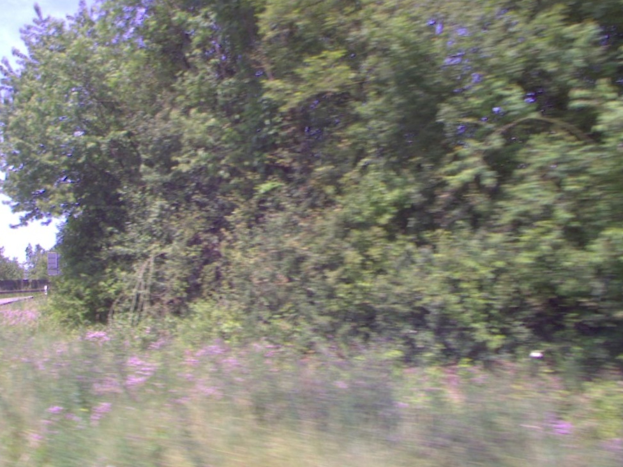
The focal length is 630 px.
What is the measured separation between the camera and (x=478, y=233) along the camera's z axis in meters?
9.84

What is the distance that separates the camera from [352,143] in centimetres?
1109

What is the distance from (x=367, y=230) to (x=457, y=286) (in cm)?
179

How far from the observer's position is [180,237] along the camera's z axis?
14929mm

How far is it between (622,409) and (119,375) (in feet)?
17.9

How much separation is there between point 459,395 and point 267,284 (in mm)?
4871

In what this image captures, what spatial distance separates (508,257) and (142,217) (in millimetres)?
10386

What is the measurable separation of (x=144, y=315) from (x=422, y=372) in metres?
6.89

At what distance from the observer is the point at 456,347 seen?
29.8 ft

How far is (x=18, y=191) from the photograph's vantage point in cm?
1645

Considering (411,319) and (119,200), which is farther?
(119,200)

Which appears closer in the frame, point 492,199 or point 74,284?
point 492,199

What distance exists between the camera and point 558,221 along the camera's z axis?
8.22 metres

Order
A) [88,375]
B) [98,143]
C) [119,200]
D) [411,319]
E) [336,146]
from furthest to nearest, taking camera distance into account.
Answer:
[119,200], [98,143], [336,146], [411,319], [88,375]

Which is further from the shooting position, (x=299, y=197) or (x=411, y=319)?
(x=299, y=197)

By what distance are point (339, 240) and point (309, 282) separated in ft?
4.45

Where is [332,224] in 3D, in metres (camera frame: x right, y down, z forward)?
(0.32, -0.14, 10.55)

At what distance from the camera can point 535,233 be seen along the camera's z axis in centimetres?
835

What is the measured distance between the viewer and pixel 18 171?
57.1 ft

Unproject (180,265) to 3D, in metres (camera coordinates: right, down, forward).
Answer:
(-3.15, 0.74, 14.80)

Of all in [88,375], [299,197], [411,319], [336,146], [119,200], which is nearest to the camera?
[88,375]

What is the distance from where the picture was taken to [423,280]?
968 cm

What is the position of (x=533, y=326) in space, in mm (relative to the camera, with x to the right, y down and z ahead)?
(3288, 1357, 9622)
